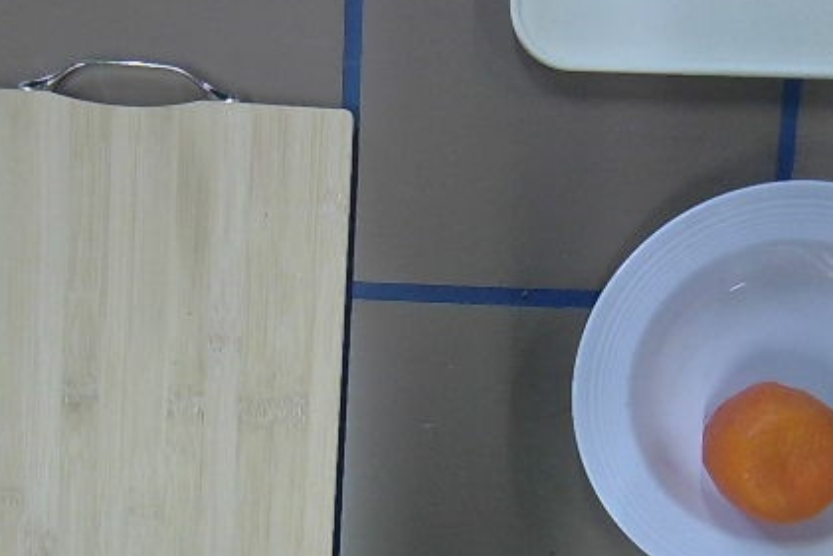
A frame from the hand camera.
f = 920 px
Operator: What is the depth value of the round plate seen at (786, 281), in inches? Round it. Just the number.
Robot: 19
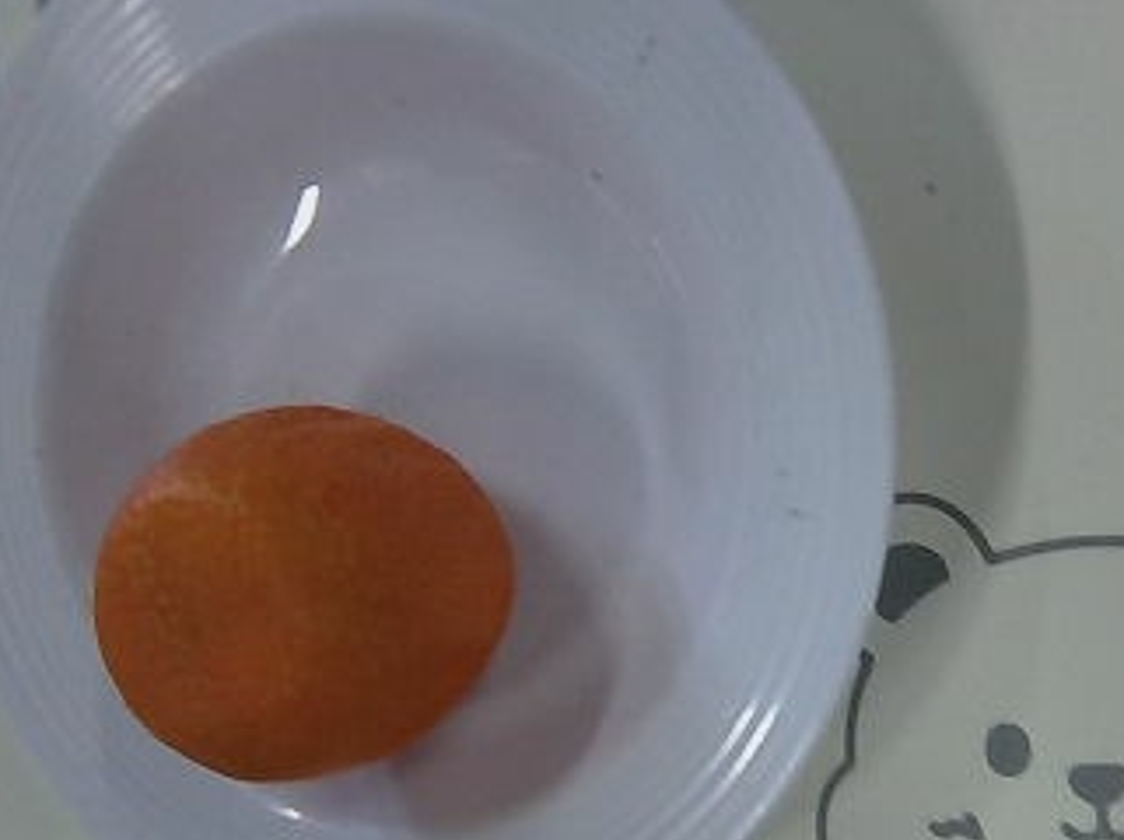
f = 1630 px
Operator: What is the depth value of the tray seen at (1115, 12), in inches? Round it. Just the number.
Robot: 11
